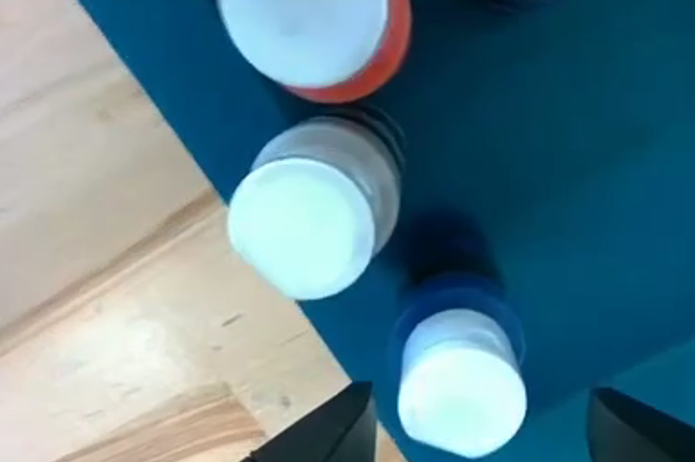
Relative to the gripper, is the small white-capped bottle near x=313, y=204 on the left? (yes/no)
Yes
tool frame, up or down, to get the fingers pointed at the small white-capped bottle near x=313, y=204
up
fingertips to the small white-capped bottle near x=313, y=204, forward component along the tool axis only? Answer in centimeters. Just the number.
0.9
